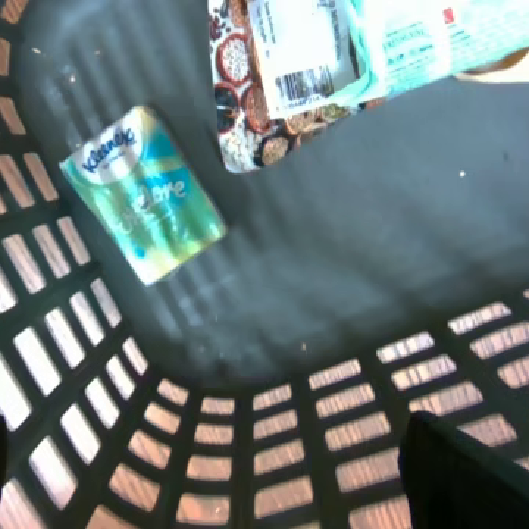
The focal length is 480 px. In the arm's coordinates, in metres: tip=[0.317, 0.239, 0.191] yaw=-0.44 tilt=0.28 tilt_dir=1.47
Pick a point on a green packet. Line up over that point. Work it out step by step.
Green packet: pixel (130, 177)
Where the gripper would land: (223, 270)
Offset right in the image: about -0.044 m
Offset up in the image: about 0.050 m
Image right, in the arm's axes = (cos(yaw), sin(yaw)) = (cos(-0.44), sin(-0.44)) = (0.905, -0.426)
Image up, in the arm's axes = (-sin(yaw), cos(yaw)) = (0.426, 0.905)
Move = offset right * image right + offset up * image up = -0.044 * (0.905, -0.426) + 0.050 * (0.426, 0.905) = (-0.019, 0.064) m
Target = tip + move = (0.317, 0.239) + (-0.019, 0.064) = (0.298, 0.303) m
Distance to move = sqrt((-0.019)^2 + 0.064^2) = 0.067 m
Already lined up (within 0.02 m)? 0.067 >= 0.02, so no
